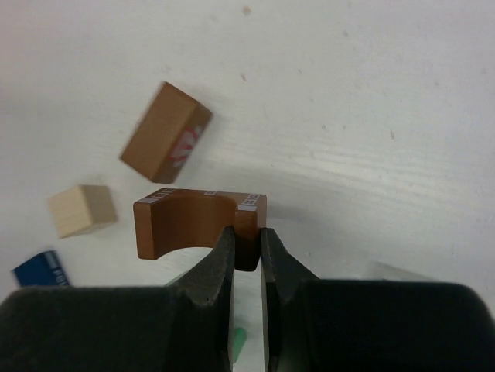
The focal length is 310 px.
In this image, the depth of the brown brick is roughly 19.0 cm.
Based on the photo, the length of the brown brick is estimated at 5.8 cm.
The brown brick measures 3.8 cm across.
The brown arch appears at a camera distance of 15.9 cm.
